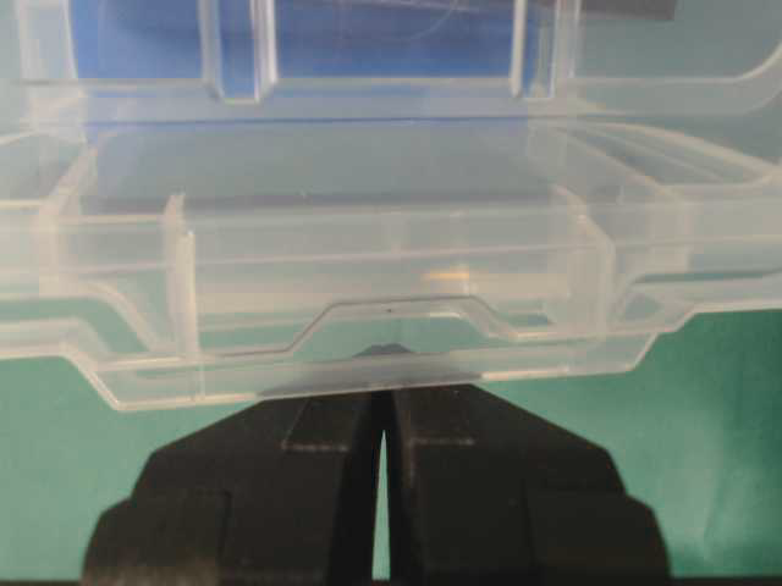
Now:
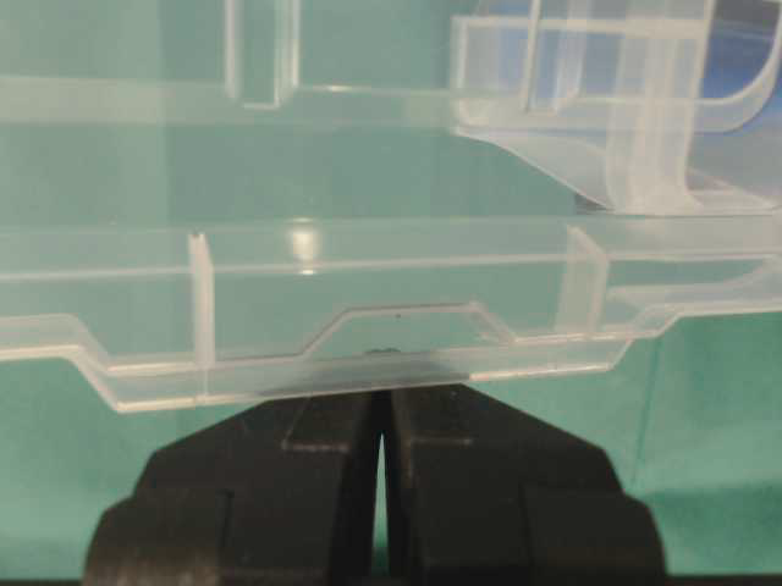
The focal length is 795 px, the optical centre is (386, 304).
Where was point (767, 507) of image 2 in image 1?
out of view
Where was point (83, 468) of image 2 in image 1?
out of view
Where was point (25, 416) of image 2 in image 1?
out of view
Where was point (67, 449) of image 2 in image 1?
out of view
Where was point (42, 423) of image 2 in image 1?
out of view
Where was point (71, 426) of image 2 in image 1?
out of view
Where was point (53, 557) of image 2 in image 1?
out of view
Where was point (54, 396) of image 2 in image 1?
out of view
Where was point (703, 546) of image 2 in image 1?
out of view
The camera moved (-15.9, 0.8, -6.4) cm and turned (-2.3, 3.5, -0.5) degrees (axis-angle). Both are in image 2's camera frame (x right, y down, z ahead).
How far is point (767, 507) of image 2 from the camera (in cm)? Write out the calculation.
Match in image 1: out of view, so can't triangulate
Depth ≈ 45.5 cm
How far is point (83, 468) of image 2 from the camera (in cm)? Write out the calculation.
Match in image 1: out of view, so can't triangulate
Depth ≈ 37.0 cm
